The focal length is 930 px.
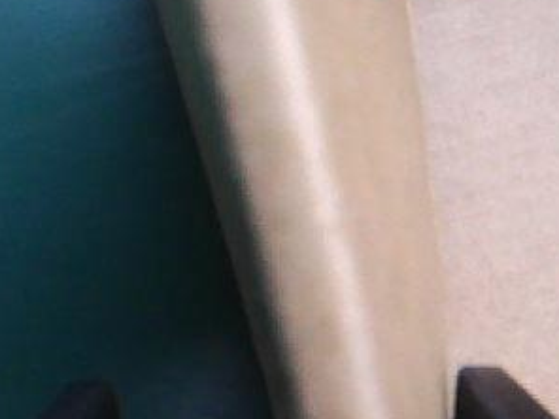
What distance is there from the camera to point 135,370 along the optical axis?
0.515 ft

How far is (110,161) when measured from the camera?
150mm

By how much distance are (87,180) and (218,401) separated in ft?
0.14

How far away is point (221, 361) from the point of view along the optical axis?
15.9 centimetres

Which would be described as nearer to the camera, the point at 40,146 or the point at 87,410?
the point at 87,410

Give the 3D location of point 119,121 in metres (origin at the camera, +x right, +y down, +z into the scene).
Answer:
(-0.025, -0.014, 0.149)

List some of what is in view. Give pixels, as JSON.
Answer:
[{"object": "thick folded wall", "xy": [312, 223]}]

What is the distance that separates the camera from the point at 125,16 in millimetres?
146

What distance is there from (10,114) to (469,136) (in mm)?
73

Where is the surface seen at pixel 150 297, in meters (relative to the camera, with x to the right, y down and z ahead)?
(-0.021, 0.015, 0.155)

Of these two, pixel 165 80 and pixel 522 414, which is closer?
pixel 522 414

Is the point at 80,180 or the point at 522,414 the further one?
the point at 80,180

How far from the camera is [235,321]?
15.8 centimetres

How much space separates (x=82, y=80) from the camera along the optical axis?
0.15 m

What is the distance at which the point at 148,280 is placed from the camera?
0.507 feet

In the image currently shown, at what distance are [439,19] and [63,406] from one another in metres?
0.08

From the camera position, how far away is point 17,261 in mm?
151
